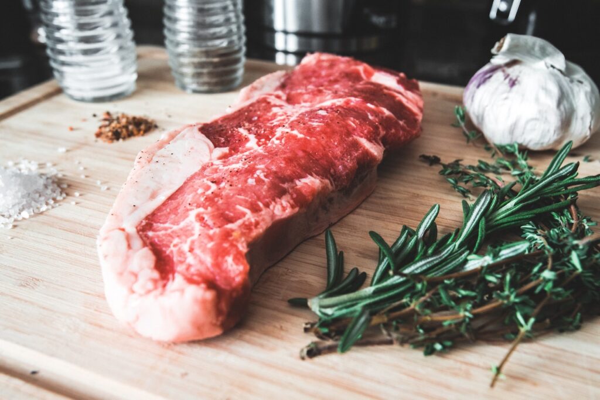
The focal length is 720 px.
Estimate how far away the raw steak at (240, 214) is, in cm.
27.9
